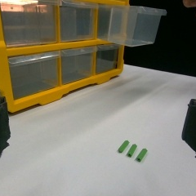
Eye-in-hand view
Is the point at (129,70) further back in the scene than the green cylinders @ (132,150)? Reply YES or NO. YES
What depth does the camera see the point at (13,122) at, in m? 0.293 m, roughly.
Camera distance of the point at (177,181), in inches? Approximately 8.3 in.
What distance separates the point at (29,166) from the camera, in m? Roughly 0.206 m.
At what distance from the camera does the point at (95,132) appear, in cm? Looks like 28.4 cm.
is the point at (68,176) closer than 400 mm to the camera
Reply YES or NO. YES
